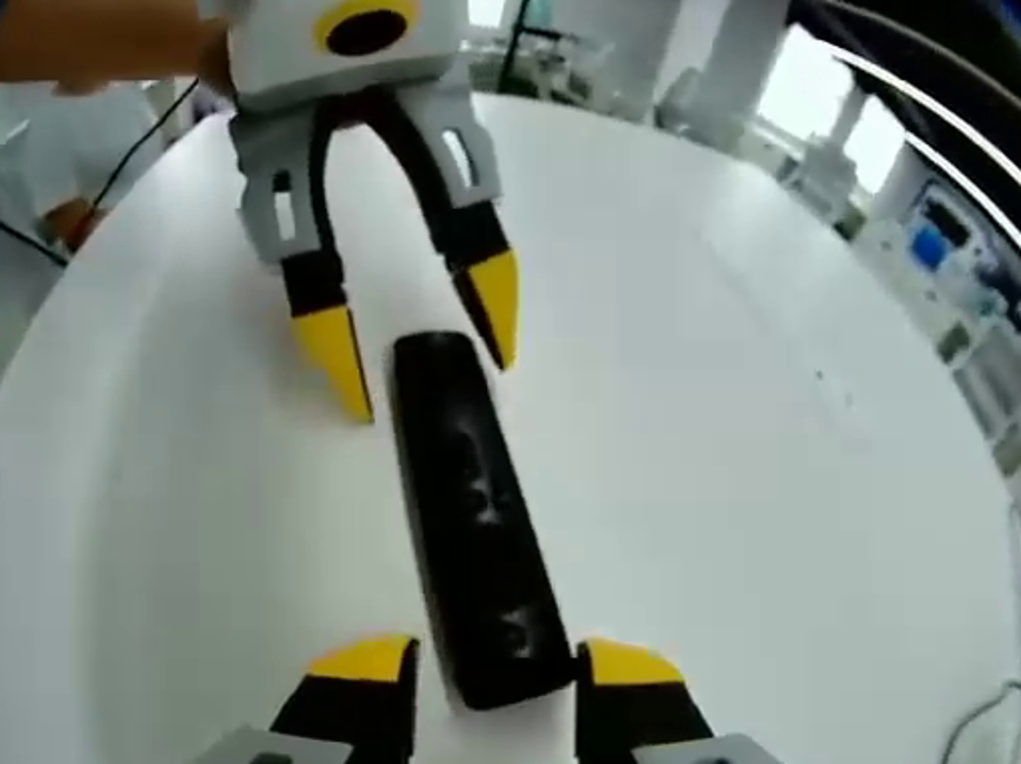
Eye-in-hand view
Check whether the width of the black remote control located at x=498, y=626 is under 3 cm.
no
